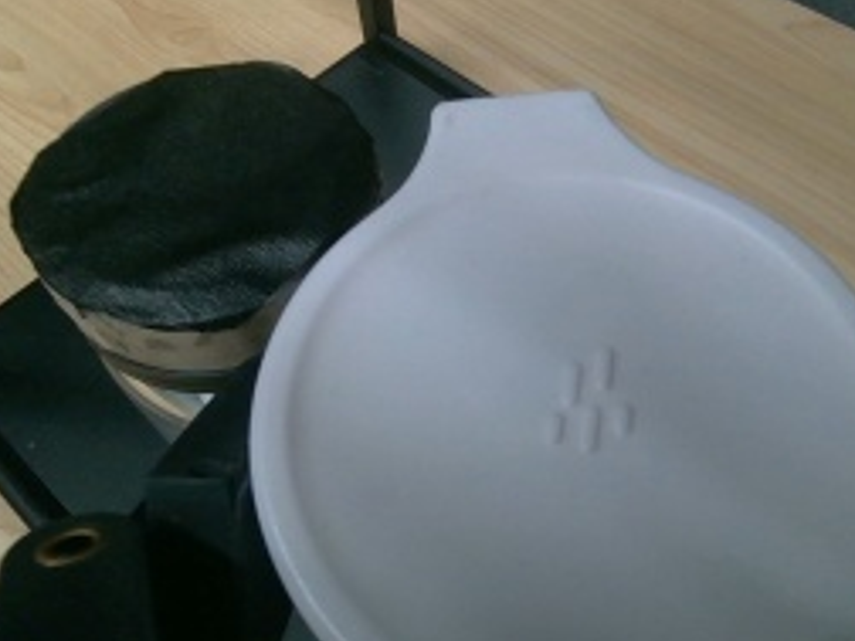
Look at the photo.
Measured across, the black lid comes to 53 mm.
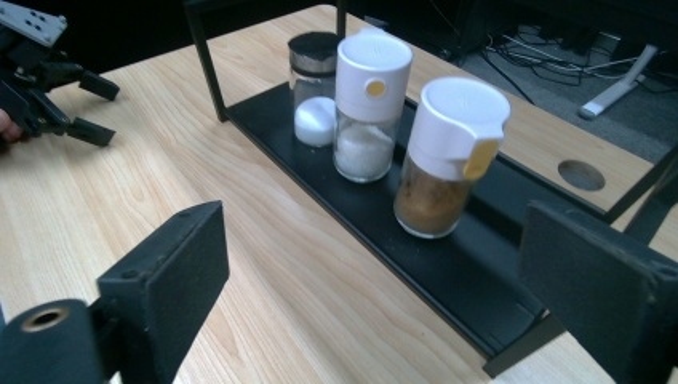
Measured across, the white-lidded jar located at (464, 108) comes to 56 mm.
